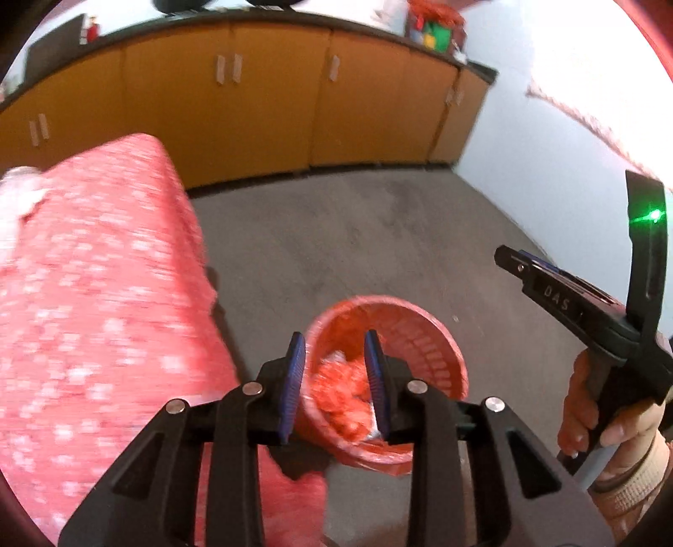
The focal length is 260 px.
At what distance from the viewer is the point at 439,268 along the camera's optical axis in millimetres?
949

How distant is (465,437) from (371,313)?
393mm

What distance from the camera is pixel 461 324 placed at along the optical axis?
0.79 meters

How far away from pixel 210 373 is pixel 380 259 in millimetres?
825

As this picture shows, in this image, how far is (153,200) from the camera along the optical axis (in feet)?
0.63

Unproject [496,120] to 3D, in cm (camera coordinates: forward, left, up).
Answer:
(121.7, -103.7, 98.3)

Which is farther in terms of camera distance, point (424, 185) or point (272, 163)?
point (424, 185)

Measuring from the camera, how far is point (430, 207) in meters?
1.23

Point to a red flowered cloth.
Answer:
[84,294]

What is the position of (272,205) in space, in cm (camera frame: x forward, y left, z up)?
(101.1, 25.8, 27.7)

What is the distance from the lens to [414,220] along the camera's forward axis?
1123 mm

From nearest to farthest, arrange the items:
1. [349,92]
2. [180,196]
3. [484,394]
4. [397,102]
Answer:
[180,196]
[484,394]
[349,92]
[397,102]

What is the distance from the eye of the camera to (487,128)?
4.275 feet

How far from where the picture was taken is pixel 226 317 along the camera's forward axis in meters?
0.67

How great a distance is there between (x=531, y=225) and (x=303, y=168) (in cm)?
138.8

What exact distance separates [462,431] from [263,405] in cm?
6.4

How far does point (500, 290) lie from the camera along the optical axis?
935 millimetres

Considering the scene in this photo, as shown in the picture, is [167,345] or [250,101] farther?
[250,101]

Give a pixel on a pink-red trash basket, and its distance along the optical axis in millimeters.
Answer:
(437, 341), 435 millimeters
